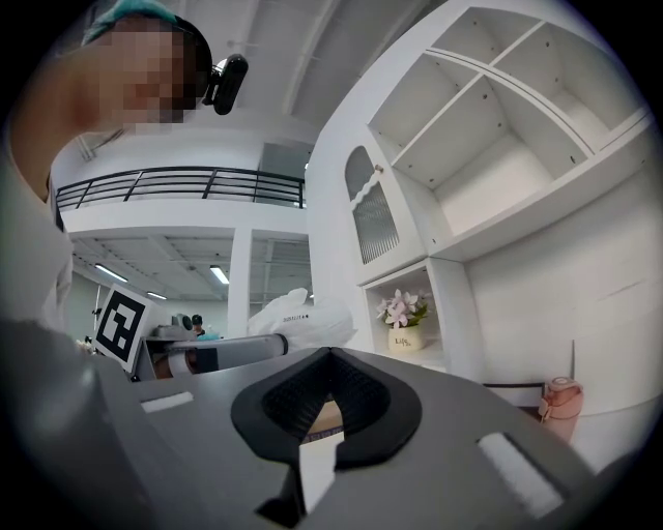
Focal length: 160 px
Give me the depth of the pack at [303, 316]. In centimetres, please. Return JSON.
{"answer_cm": 15.8}

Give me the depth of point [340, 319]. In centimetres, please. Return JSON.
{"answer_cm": 16.2}

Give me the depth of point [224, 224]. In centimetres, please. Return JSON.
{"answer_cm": 172.9}

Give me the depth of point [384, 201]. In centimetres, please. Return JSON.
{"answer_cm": 46.4}

